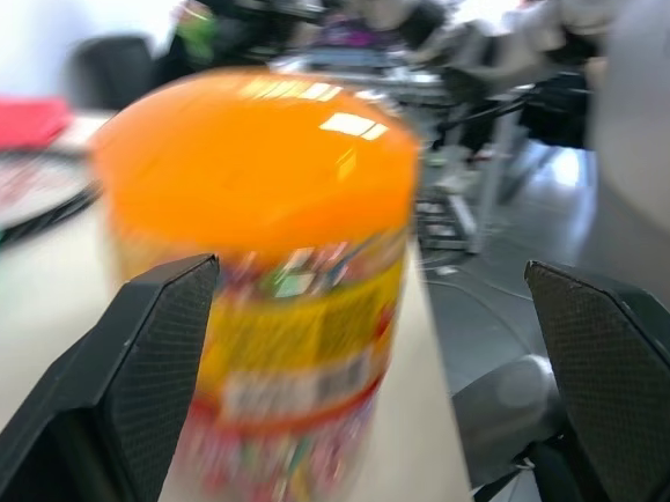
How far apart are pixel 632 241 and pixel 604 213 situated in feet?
0.124

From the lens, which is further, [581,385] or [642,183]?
[642,183]

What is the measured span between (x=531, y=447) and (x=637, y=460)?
20.77 inches

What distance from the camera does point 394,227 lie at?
0.141m

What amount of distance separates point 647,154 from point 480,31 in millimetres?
232

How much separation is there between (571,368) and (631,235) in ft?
0.959

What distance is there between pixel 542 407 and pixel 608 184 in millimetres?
272

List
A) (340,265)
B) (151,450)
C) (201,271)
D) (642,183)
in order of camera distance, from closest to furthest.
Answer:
(151,450) < (201,271) < (340,265) < (642,183)

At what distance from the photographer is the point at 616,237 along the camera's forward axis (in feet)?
1.111

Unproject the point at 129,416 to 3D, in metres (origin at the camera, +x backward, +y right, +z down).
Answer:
(-0.061, -0.027, 0.022)

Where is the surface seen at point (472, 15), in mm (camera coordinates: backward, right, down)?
(-456, 141, -242)

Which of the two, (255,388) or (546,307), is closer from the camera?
(546,307)

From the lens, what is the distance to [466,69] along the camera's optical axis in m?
0.469

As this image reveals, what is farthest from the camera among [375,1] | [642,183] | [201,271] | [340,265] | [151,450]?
[375,1]

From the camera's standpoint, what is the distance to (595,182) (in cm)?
36.0

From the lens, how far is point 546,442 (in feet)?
1.674

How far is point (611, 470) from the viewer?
0.070 m

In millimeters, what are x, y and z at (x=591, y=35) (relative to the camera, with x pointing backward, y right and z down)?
(-385, 224, -189)

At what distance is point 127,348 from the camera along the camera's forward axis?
0.062 metres

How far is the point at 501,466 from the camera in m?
0.544

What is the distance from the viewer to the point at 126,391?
0.061 metres

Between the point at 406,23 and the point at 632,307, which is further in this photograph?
the point at 406,23
